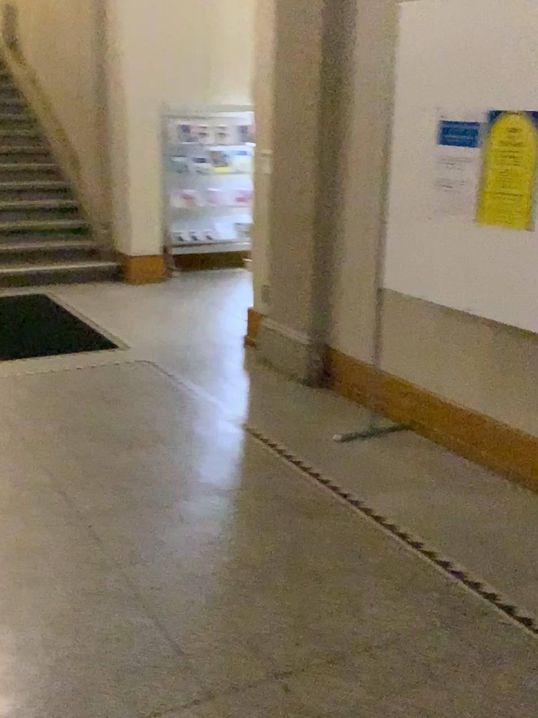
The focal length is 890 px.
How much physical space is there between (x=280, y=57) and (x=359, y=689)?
364 centimetres

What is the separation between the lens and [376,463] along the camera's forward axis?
13.1ft

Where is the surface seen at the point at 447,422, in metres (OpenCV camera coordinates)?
(0.83, 0.29, 4.13)

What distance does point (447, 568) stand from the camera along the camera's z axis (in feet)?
10.1

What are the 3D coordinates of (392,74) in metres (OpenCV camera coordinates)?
(0.53, -1.22, 3.87)

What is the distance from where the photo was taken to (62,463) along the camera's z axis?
12.8 ft

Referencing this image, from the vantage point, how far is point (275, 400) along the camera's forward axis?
477 cm

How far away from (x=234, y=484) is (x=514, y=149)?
1713mm

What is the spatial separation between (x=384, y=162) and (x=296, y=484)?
156 centimetres

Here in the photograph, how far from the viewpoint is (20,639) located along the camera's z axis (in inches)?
102

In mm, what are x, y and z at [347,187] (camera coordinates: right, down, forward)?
(413, -907, 4746)

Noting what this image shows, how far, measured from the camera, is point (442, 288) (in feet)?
12.0

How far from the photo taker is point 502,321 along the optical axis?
3.39 meters

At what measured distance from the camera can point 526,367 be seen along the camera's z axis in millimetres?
3731

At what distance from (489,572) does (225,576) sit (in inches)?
35.9

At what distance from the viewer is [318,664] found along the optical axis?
99.2 inches
